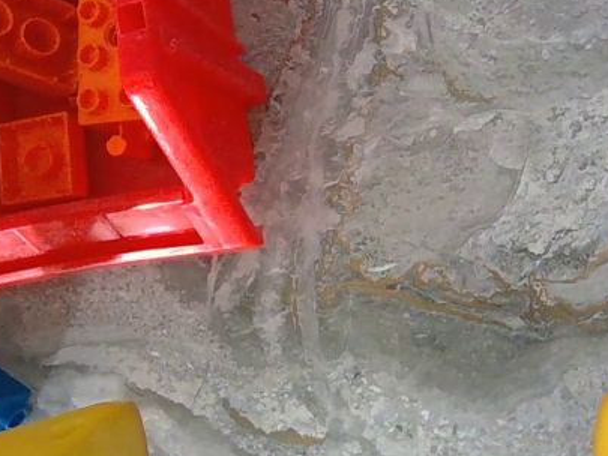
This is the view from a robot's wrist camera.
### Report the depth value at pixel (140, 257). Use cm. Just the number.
19.4

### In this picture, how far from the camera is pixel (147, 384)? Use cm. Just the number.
23.1

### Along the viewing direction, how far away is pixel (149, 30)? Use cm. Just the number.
14.2

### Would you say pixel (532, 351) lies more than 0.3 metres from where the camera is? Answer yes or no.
No

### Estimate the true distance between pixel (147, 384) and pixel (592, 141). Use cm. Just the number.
18.2

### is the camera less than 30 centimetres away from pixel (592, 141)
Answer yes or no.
Yes

